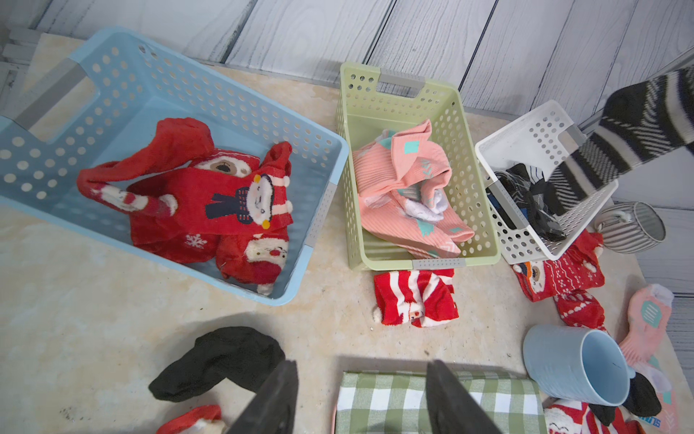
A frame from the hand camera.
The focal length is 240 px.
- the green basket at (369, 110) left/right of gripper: right
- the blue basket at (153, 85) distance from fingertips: 42.5 cm
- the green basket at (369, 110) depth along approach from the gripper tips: 41.0 cm
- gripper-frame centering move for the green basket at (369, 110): right by 2.6 cm / up by 7.0 cm
